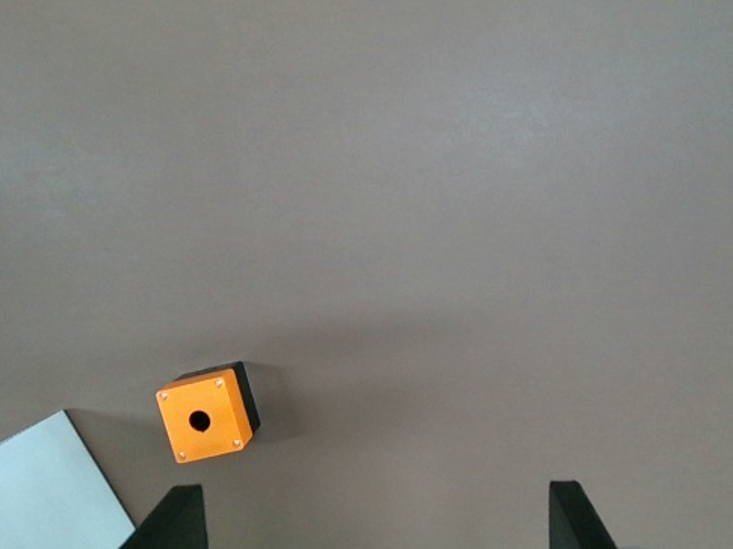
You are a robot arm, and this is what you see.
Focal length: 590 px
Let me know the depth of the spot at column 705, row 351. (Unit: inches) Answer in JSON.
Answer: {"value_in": 23.3}
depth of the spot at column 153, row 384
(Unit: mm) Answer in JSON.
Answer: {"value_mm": 665}
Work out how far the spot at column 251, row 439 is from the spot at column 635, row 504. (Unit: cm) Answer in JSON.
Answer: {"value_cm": 43.3}
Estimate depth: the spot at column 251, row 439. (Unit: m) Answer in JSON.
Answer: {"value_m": 0.664}
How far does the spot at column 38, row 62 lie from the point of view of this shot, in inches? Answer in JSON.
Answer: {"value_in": 25.0}
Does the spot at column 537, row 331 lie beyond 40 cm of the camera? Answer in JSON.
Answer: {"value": true}
